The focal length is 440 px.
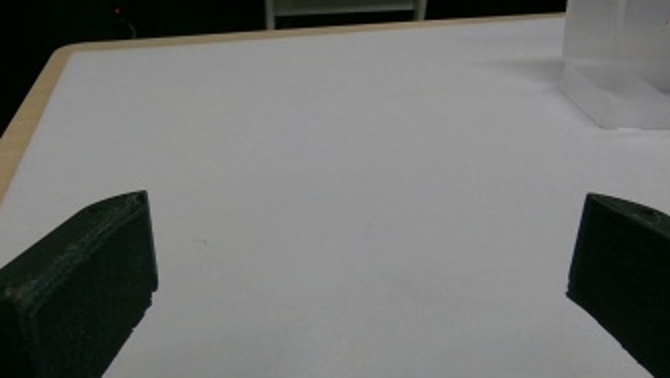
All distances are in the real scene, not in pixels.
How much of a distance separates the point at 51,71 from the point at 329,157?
0.923ft

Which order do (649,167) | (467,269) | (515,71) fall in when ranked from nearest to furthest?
(467,269) → (649,167) → (515,71)

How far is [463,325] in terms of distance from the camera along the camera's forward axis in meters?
0.17

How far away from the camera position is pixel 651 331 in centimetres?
8.0

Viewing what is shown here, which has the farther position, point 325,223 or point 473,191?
point 473,191

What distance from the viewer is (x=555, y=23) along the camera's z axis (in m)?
0.49

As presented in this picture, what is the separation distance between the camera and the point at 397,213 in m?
0.23

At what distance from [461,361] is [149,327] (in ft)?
0.39

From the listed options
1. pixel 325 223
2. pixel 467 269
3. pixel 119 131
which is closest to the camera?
pixel 467 269

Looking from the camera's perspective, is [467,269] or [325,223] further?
[325,223]

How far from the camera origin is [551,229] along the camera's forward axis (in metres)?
0.22

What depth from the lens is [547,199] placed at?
0.780 feet

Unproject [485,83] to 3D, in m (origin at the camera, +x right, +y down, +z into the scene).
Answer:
(0.124, -0.088, 0.359)

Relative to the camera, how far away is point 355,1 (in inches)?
54.49

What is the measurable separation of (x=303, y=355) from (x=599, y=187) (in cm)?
19.3

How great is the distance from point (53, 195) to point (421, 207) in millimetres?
200

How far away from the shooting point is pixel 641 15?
1.074 feet

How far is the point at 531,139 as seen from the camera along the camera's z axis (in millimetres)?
289

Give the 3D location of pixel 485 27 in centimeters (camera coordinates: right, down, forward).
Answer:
(16.6, -18.0, 47.9)

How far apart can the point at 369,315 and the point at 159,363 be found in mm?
81

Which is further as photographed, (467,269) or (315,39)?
(315,39)

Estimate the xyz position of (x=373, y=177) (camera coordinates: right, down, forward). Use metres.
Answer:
(0.022, -0.007, 0.251)

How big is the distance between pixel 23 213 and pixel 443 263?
214 mm
